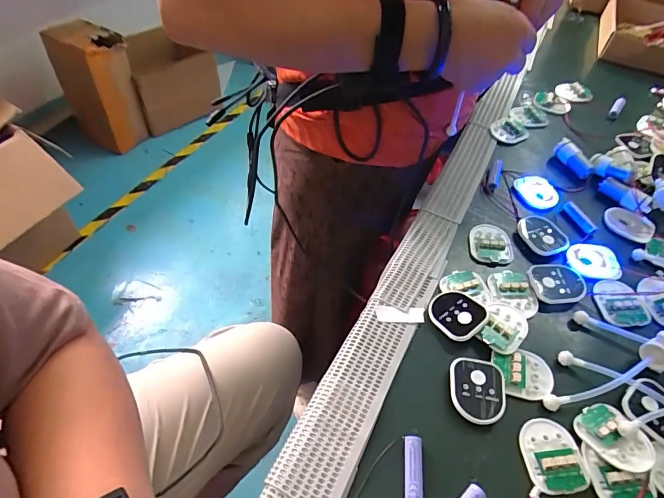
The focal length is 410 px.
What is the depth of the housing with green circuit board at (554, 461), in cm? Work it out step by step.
Opposite edges: (539, 418), (564, 494)
Physical span ≈ 6.9 cm
Span in pixels = sqrt((564 - 539)^2 + (494 - 418)^2) = 80 px
Distance = focal length * physical span / span in pixels = 410 * 6.9 / 80 = 35.4 cm
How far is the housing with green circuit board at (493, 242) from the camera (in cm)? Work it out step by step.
Opposite edges: (468, 244), (512, 245)
Physical span ≈ 5.2 cm
Span in pixels = sqrt((512 - 468)^2 + (245 - 244)^2) = 44 px
Distance = focal length * physical span / span in pixels = 410 * 5.2 / 44 = 48.5 cm
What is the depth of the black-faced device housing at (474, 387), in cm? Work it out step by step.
Opposite edges: (476, 359), (477, 425)
Physical span ≈ 6.1 cm
Span in pixels = sqrt((477 - 476)^2 + (425 - 359)^2) = 66 px
Distance = focal length * physical span / span in pixels = 410 * 6.1 / 66 = 37.9 cm
